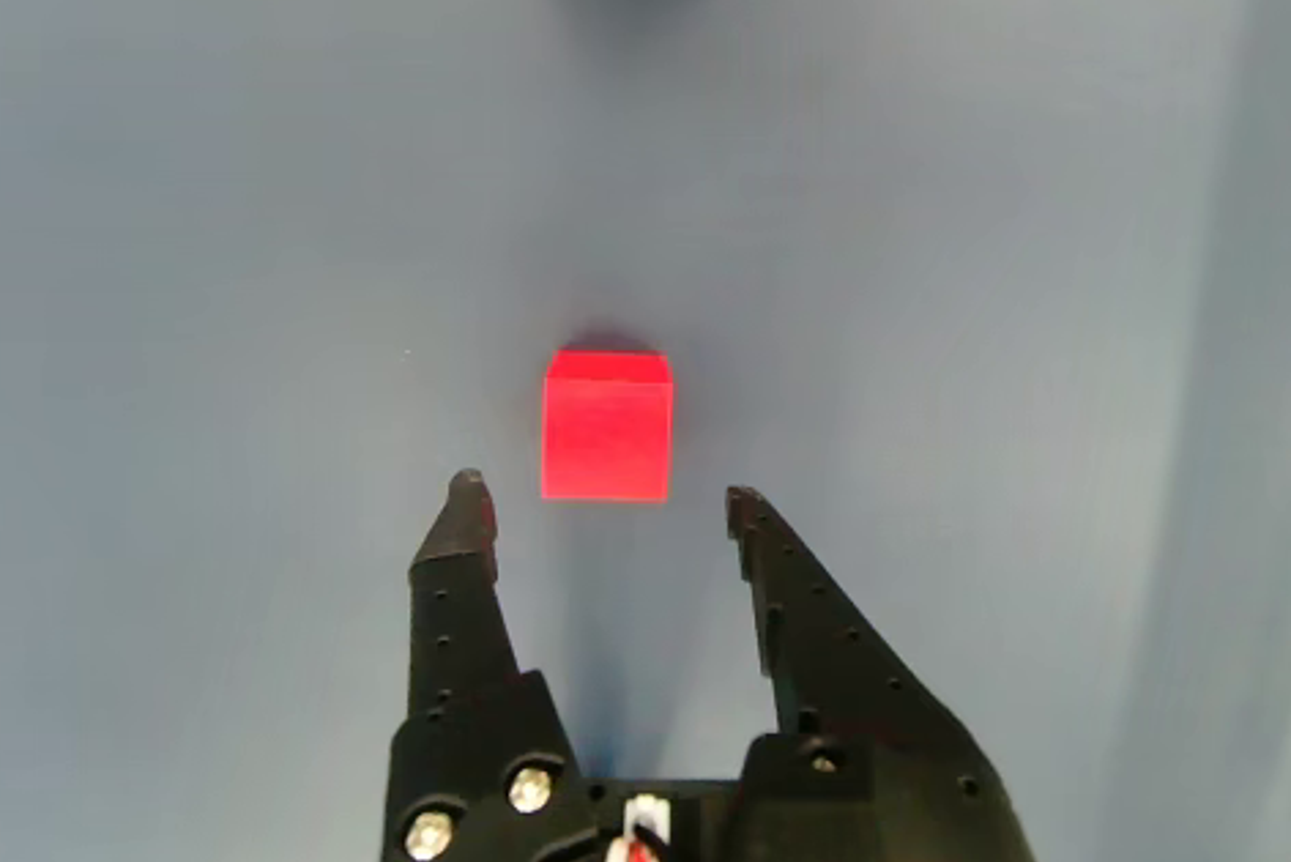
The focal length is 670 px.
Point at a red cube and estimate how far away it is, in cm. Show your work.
Pixel: (608, 431)
Endpoints: (542, 421), (671, 421)
Span in pixels = 671 - 542 = 129 px
Physical span ≈ 3.1 cm
Depth = focal length · physical span / span in pixels = 670 · 3.1 / 129 = 16.1 cm
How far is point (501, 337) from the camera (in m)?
0.188
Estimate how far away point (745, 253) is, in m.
0.190
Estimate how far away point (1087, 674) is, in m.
0.213
